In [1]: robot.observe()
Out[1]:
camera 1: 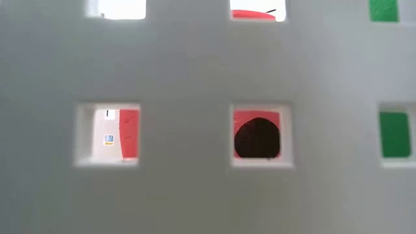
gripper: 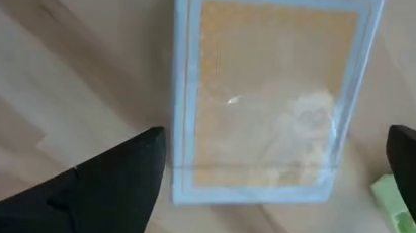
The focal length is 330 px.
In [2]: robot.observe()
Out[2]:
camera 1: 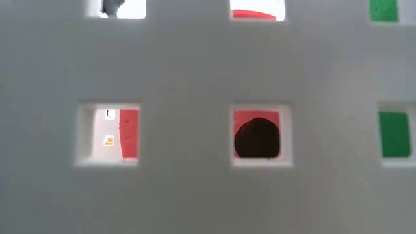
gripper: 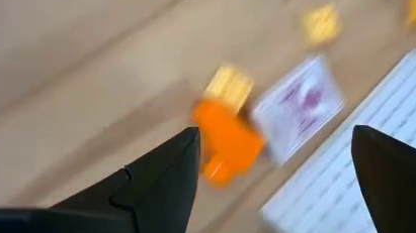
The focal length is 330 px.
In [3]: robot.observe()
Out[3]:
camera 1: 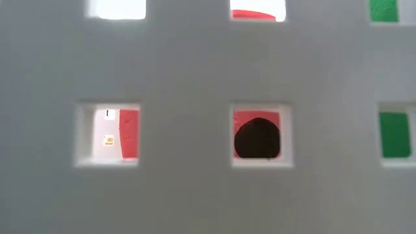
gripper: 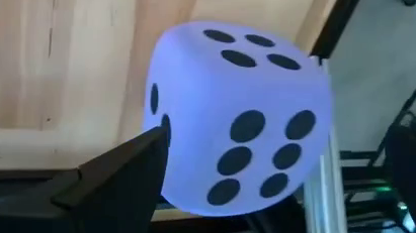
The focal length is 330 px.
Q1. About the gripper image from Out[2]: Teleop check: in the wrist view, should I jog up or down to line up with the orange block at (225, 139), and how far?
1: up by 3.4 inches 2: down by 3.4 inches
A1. 2: down by 3.4 inches

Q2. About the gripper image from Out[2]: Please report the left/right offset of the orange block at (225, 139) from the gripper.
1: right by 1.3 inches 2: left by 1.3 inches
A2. 2: left by 1.3 inches

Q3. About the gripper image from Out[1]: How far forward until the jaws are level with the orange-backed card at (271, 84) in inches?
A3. 0.6 inches

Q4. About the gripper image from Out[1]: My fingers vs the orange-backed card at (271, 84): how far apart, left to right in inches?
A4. left by 0.1 inches

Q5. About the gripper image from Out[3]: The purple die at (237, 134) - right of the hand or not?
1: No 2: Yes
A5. 1: No

